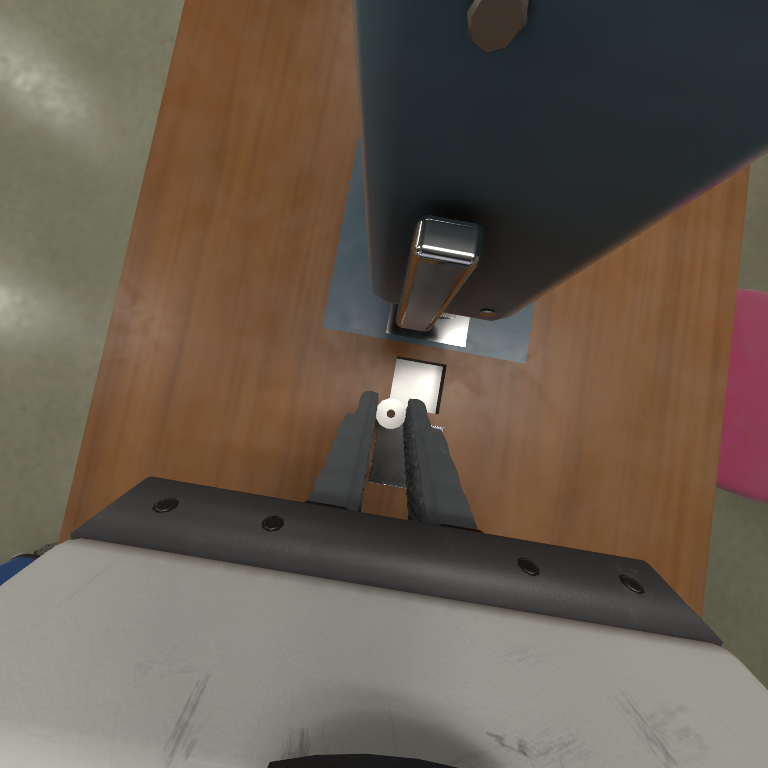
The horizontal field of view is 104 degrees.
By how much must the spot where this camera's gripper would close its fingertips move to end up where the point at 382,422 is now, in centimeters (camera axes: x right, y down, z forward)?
(-0.6, 0.7, -0.4)

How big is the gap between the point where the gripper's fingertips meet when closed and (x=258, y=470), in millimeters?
131

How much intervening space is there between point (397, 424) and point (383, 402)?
0.018 m

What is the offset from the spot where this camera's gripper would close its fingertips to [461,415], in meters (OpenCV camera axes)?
(0.062, 0.008, 0.049)

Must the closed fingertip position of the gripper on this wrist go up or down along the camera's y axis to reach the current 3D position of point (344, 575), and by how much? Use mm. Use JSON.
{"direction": "down", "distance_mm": 18}

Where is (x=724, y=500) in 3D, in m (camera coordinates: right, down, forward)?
(1.156, 0.396, 1.010)

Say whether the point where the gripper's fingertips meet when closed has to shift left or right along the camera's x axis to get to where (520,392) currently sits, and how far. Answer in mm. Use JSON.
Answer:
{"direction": "right", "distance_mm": 114}

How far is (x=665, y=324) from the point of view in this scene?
10.44 inches

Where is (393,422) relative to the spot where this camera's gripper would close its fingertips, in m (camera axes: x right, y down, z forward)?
(0.002, 0.007, -0.004)

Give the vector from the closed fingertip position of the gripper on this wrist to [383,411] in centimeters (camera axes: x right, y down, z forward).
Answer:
(-0.5, 0.0, -0.3)

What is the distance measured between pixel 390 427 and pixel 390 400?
0.018 metres

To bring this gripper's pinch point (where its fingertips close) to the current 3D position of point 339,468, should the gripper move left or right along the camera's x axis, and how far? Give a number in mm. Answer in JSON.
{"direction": "left", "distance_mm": 21}

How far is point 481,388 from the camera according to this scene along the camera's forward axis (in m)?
0.258

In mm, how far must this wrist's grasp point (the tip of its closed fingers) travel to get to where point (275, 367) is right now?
114

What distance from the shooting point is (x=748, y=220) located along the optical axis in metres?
1.068

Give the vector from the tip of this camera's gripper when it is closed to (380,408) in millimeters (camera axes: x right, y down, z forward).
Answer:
(-7, -2, -3)

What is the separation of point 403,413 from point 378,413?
17mm

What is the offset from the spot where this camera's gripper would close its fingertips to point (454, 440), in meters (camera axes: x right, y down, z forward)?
(0.056, 0.030, 0.048)

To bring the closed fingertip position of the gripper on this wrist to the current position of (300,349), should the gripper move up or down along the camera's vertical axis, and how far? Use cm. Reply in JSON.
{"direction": "up", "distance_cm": 4.9}

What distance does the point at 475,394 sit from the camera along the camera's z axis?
10.16 inches
